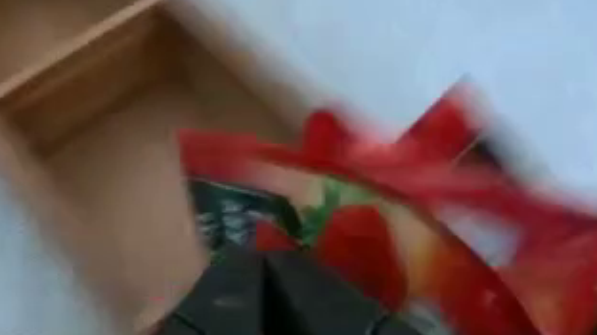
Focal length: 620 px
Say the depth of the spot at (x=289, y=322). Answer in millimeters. Looks like 83 millimeters.
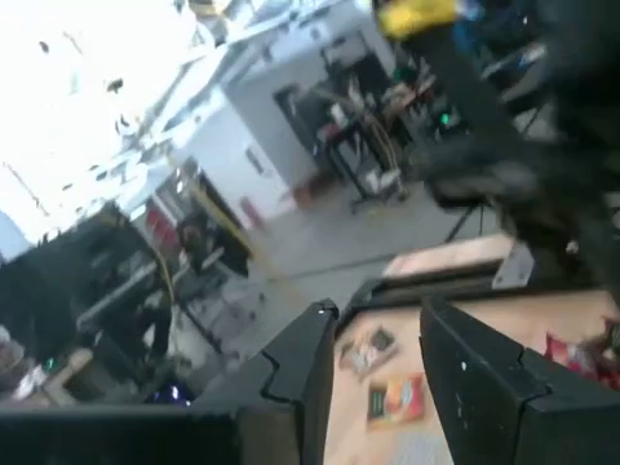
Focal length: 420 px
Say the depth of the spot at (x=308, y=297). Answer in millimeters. Looks like 3674 millimeters.
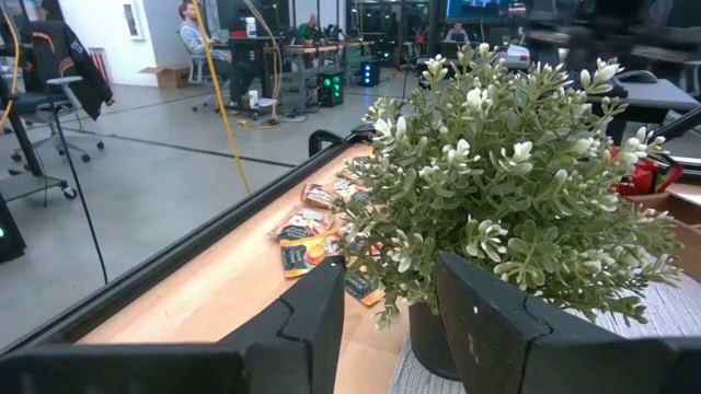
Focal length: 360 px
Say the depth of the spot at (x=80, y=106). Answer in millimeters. Looks like 3098 millimeters.
